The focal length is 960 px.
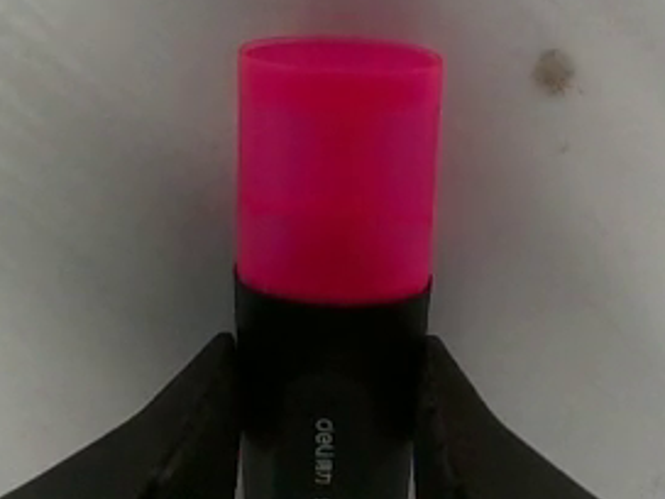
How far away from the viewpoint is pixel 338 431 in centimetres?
13.7

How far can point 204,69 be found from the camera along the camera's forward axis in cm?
13.1

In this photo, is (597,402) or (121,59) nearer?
(121,59)

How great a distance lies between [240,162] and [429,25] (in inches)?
1.23

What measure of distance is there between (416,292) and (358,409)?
0.74 inches

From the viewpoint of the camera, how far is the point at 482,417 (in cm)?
10.7

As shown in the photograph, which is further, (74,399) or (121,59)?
(74,399)

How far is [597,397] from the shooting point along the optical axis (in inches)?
6.09

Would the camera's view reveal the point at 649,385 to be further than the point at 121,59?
Yes

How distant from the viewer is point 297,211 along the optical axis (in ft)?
0.402

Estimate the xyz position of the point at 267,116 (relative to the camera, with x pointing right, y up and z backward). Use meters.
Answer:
(-0.008, 0.016, -0.119)

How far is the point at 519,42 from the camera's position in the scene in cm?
12.9

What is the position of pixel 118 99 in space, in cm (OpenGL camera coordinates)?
(-2.9, 2.1, -13.3)

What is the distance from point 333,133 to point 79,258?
50mm

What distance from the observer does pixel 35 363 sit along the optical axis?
0.153 m

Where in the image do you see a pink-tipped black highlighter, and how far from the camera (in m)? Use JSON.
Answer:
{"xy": [336, 177], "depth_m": 0.119}

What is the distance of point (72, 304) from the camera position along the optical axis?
14.8cm

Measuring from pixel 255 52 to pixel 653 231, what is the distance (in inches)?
2.55
